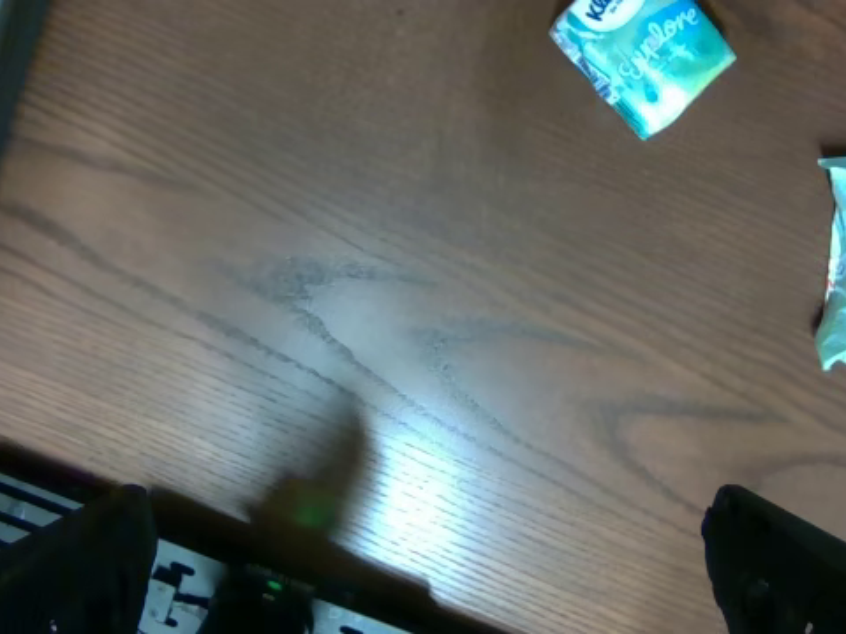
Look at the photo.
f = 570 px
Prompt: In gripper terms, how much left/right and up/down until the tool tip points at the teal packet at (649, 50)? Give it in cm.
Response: 10.8 cm to the right, 6.8 cm up

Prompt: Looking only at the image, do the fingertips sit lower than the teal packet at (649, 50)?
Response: yes

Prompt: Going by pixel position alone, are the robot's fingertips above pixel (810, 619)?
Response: yes

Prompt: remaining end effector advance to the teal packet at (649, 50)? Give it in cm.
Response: 22.7 cm

